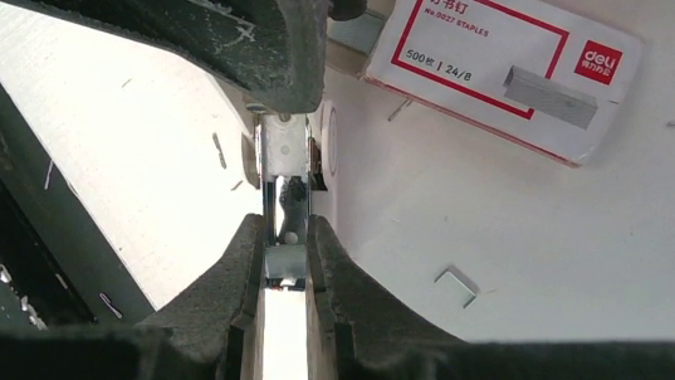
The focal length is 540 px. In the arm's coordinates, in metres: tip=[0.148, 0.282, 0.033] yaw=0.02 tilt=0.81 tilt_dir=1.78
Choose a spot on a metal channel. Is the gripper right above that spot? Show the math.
Metal channel: pixel (285, 164)
Spot straight below the gripper: (305, 206)
Offset right in the picture ≈ -0.002 m
Offset up in the picture ≈ 0.017 m
Picture right, in the arm's axes = (cos(yaw), sin(yaw)) = (cos(0.02), sin(0.02)) = (1.000, 0.020)
Picture up, in the arm's axes = (-sin(yaw), cos(yaw)) = (-0.020, 1.000)
Move = offset right × picture right + offset up × picture up = -0.002 × (1.000, 0.020) + 0.017 × (-0.020, 1.000) = (-0.002, 0.017) m
New position = tip + move = (0.148, 0.282) + (-0.002, 0.017) = (0.146, 0.299) m
Length of the move = √((-0.002)² + 0.017²) = 0.017 m
Lined up (within 0.02 m)? 0.017 < 0.02, so yes
